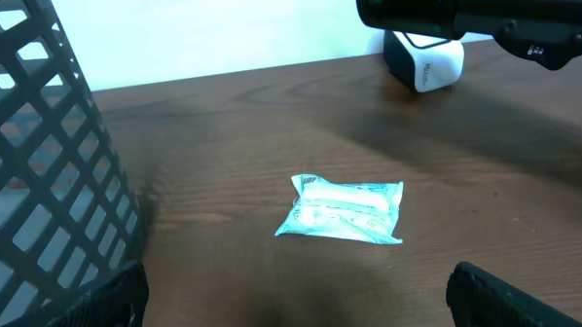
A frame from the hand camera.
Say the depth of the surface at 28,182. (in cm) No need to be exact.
Depth: 17 cm.
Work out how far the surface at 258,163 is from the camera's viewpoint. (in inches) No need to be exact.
16 in, roughly.
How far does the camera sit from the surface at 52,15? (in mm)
It's 199 mm away.
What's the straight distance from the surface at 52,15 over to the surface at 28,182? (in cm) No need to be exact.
It comes to 11 cm.
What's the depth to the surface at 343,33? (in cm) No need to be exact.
Depth: 56 cm.
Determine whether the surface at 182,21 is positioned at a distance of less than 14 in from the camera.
No
